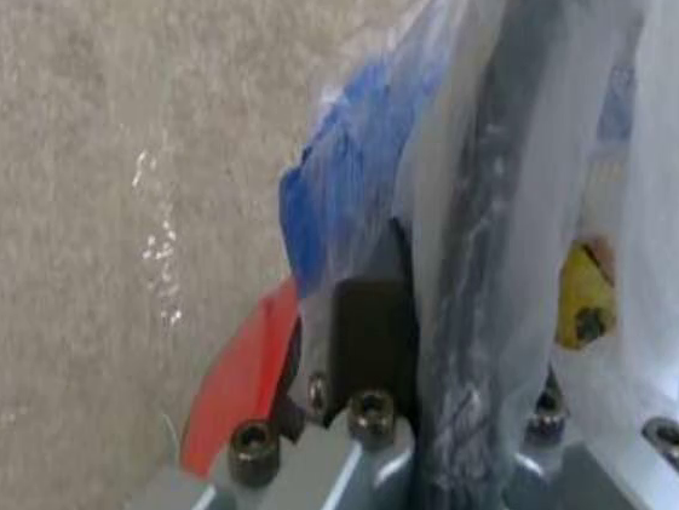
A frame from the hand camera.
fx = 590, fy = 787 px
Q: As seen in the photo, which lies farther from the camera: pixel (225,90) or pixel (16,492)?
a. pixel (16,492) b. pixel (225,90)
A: b. pixel (225,90)
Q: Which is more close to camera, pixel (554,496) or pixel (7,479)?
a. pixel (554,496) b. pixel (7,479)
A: a. pixel (554,496)
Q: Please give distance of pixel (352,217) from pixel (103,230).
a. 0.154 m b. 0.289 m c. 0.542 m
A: b. 0.289 m
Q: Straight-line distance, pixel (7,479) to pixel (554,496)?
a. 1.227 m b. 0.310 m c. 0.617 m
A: b. 0.310 m
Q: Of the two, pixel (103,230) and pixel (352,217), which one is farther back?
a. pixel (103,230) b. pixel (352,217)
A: a. pixel (103,230)
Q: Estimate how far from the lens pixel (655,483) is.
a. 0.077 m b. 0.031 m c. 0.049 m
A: a. 0.077 m
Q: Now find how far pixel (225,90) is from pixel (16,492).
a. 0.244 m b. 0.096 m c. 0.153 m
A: a. 0.244 m
